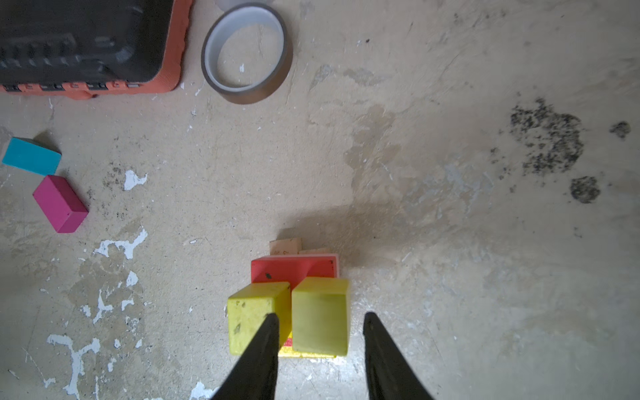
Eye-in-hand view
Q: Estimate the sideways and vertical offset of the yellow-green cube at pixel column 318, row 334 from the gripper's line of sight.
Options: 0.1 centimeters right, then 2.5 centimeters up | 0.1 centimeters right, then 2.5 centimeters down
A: 0.1 centimeters right, then 2.5 centimeters down
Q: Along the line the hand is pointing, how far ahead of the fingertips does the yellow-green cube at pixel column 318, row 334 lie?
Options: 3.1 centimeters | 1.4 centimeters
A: 1.4 centimeters
